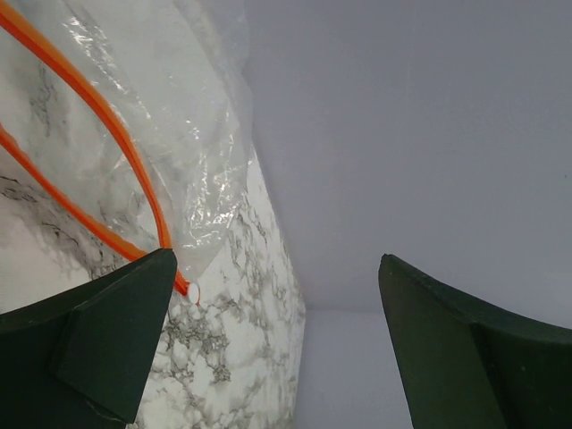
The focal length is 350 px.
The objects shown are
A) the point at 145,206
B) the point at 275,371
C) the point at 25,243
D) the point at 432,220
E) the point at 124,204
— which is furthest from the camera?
the point at 275,371

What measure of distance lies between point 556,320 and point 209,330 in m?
0.961

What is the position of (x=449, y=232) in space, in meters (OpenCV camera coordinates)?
(0.323, 0.028, 0.701)

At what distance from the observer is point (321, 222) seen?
29.40 inches

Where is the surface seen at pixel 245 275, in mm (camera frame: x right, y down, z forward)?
(-68, 90, 552)

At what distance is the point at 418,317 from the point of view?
102mm

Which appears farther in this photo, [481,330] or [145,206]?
[145,206]

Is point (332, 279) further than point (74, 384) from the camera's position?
Yes

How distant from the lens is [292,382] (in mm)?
932

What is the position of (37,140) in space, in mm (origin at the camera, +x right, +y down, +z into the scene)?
(-146, -45, 201)

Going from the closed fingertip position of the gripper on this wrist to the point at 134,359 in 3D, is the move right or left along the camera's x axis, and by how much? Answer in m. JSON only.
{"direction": "left", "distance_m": 0.043}

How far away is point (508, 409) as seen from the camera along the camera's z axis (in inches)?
2.51

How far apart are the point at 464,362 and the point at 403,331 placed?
1.55 inches

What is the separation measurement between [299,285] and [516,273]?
20.83 inches

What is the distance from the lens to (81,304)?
86 mm

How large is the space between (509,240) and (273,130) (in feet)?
1.692

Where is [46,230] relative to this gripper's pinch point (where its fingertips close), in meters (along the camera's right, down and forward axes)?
(-0.139, -0.012, 0.058)

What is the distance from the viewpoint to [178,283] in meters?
0.243

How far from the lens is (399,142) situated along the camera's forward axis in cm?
53.9

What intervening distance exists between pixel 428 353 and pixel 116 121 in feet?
0.519

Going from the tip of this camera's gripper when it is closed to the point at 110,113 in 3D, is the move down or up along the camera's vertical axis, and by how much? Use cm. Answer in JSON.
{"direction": "up", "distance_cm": 6.7}

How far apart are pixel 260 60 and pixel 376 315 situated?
0.880 metres

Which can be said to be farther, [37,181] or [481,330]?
[37,181]

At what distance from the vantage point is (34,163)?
19.9 cm

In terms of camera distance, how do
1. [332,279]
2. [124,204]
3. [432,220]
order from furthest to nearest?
[332,279], [432,220], [124,204]

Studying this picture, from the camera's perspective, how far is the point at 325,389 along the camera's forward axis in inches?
39.51

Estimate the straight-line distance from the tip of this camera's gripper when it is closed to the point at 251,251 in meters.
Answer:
0.435
